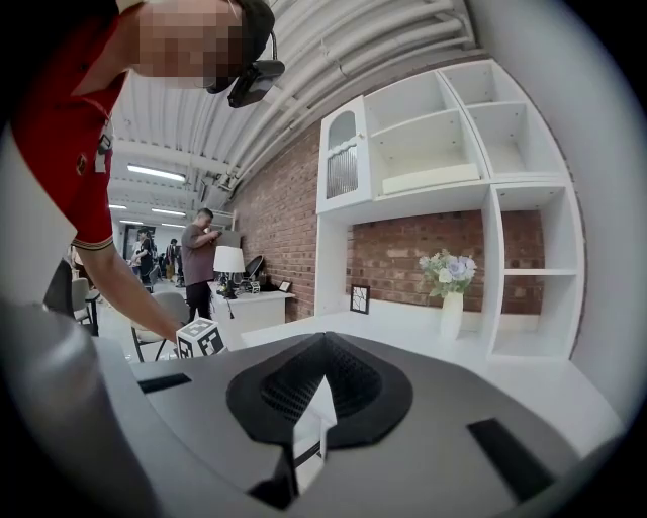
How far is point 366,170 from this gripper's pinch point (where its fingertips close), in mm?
640

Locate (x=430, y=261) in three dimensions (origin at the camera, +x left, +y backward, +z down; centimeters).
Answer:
(-35.5, -45.3, 2.1)

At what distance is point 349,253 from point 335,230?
8.66 inches

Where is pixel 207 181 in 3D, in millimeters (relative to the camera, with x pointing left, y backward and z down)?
(2612, -2753, -1652)

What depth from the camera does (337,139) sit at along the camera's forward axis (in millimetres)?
703

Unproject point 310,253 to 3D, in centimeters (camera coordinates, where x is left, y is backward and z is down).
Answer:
(11.2, -127.8, -1.5)

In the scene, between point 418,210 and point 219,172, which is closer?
point 418,210

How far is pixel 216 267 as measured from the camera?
955 mm

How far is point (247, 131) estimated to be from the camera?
1805mm

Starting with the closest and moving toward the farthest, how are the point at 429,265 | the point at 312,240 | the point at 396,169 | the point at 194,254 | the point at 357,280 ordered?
the point at 429,265
the point at 396,169
the point at 357,280
the point at 312,240
the point at 194,254

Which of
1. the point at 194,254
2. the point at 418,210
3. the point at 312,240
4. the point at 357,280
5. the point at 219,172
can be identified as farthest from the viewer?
the point at 219,172

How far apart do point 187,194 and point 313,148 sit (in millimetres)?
3963

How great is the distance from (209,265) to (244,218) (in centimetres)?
128.1

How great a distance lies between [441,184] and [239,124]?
8.723 feet

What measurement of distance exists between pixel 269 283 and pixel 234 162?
197.5 cm

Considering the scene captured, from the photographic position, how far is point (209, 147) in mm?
1993

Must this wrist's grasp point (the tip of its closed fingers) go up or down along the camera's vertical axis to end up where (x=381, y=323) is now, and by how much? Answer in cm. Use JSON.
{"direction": "down", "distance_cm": 27.0}

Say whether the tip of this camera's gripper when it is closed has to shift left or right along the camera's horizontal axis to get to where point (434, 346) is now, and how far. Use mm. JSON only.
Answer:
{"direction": "right", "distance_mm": 380}

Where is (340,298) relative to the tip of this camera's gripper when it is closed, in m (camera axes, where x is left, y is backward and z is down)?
(-0.102, -0.775, 0.206)

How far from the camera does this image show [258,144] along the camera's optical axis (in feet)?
5.590

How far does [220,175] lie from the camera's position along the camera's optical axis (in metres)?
2.731

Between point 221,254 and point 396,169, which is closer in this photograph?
point 396,169

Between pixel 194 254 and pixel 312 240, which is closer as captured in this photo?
pixel 312 240

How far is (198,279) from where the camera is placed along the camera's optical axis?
58.86 inches

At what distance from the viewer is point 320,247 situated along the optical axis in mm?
771

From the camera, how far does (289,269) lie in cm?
147.0

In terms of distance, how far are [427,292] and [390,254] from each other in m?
0.279
